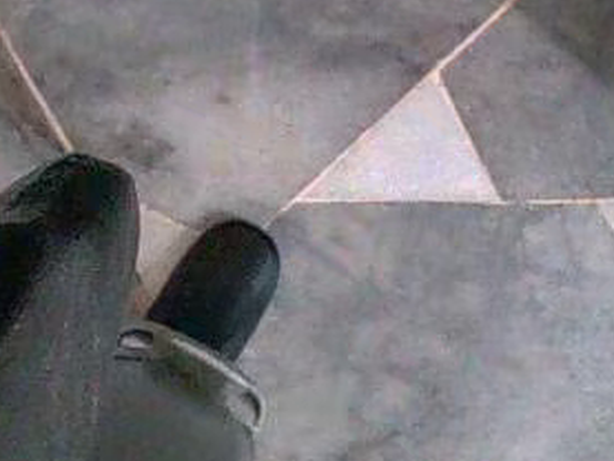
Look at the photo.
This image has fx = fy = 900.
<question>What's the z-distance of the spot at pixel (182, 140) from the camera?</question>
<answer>Approximately 0.635 m</answer>
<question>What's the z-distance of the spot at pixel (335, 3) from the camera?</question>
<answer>Approximately 0.628 m</answer>
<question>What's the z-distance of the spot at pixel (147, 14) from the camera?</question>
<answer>Approximately 0.627 m</answer>
